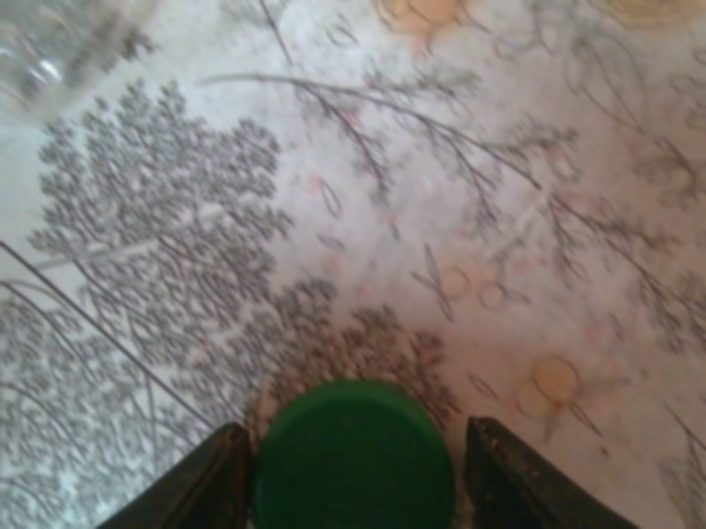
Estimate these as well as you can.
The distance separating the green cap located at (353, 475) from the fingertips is 0.009 m.
